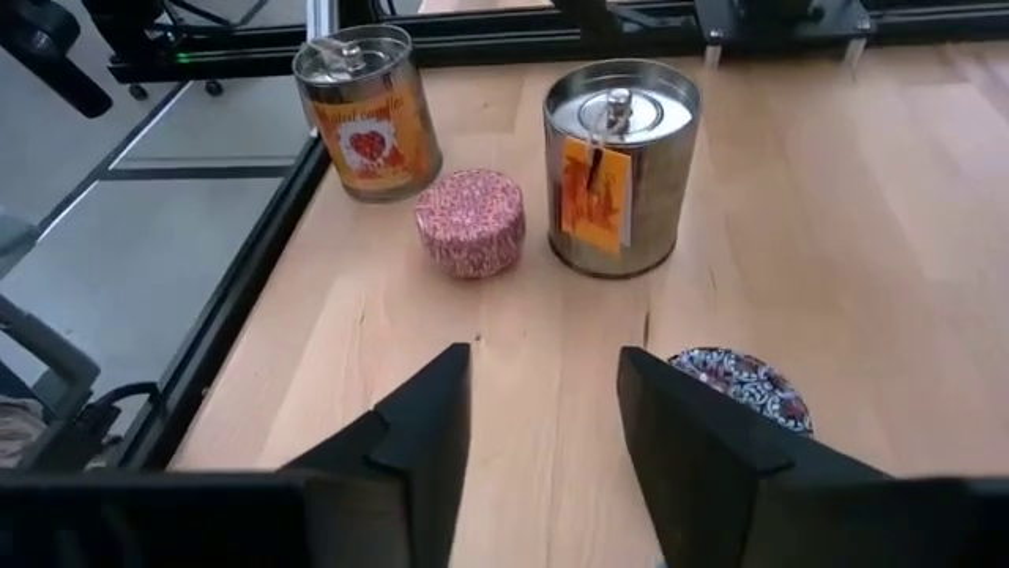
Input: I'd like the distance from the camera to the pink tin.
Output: 276 mm.
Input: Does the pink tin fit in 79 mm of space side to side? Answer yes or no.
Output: Yes.
